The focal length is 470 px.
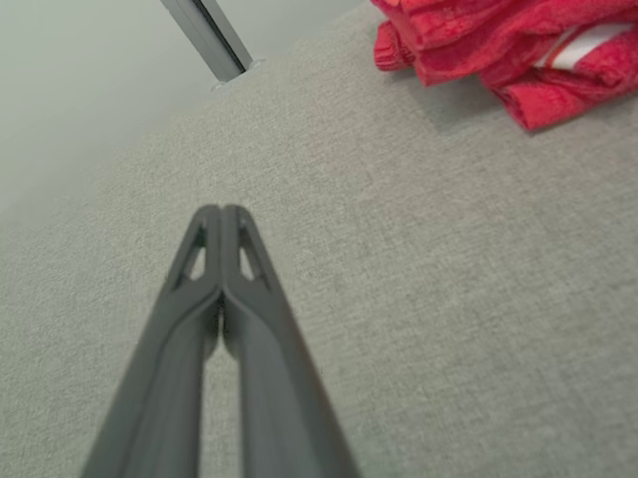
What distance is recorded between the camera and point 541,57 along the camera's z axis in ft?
0.683

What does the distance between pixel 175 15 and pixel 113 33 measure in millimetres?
97

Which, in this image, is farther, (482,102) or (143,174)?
(143,174)

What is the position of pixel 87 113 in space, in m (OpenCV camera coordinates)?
(-0.376, -0.206, 0.699)

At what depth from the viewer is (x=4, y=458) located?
9.04 inches

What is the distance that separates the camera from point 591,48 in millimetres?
197

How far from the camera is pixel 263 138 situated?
1.006 ft

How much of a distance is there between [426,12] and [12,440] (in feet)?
0.960

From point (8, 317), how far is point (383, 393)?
277 mm

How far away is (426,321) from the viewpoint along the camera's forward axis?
0.187 m

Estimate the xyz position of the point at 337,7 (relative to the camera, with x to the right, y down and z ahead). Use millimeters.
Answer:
(28, -330, 652)

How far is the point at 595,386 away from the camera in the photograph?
0.157m

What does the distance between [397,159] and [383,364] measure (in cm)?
10.4

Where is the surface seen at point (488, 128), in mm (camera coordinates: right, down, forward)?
(77, -52, 231)

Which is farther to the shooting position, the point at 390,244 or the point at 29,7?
the point at 29,7

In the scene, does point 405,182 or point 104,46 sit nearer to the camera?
point 405,182

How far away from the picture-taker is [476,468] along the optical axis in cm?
15.7

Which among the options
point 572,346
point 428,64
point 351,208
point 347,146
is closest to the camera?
point 572,346

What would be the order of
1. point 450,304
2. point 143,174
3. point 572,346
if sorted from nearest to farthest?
1. point 572,346
2. point 450,304
3. point 143,174

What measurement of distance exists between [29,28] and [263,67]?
0.439 metres

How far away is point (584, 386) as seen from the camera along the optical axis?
0.158 m

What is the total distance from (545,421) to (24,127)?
2.667 ft

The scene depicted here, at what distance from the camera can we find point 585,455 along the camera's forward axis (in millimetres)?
149
